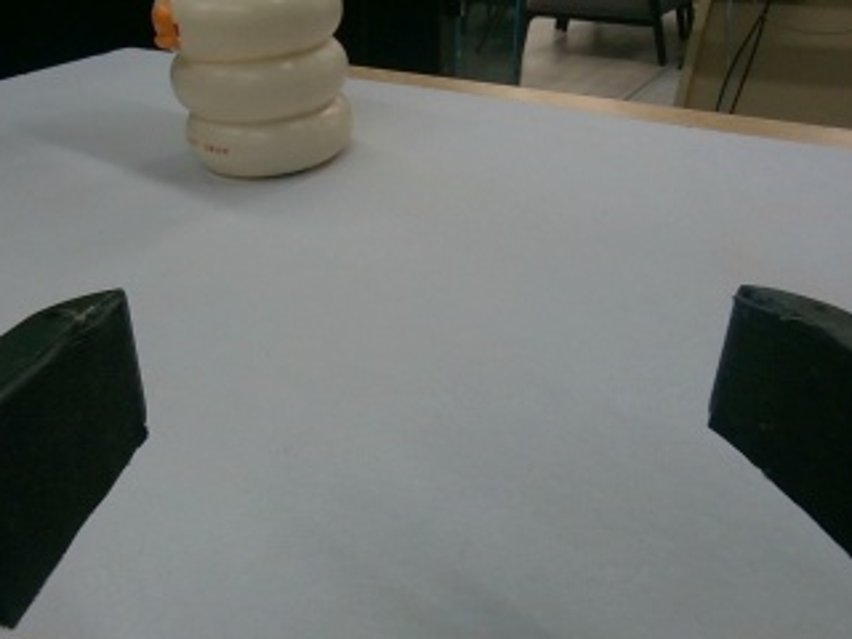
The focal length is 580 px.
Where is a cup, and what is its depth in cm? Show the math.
Pixel: (262, 86)
Endpoints: (174, 90), (344, 84)
Size in pixels = sqrt((344 - 174)^2 + (90 - 84)^2) = 170 px
Real size ≈ 9.6 cm
Depth = focal length * real size / size in pixels = 580 * 9.6 / 170 = 32.8 cm
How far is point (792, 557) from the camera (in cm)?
14.1
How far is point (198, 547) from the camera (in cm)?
15.4
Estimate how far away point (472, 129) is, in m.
0.39
